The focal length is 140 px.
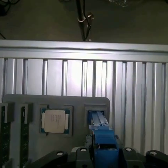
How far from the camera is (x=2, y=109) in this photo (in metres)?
0.248

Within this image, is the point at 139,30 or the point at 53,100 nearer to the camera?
the point at 53,100

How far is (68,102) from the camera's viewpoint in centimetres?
26.6

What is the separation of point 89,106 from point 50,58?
12.5 cm

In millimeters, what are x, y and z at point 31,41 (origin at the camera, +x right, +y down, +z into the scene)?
(-105, -85, 280)

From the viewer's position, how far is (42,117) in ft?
0.834

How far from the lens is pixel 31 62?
0.281m

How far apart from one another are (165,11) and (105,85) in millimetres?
1189

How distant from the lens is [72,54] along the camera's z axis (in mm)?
279

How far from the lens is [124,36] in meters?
1.080

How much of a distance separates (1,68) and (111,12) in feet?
3.440

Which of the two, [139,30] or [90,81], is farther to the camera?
[139,30]

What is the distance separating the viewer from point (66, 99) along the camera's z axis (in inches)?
10.52

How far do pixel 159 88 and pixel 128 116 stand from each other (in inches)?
3.40

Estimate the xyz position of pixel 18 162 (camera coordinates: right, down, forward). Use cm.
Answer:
(-12.5, 14.8, 26.3)

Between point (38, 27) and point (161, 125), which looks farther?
point (38, 27)

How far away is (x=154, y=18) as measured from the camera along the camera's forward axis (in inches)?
42.87

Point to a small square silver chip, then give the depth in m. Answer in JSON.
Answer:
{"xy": [54, 120], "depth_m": 0.252}
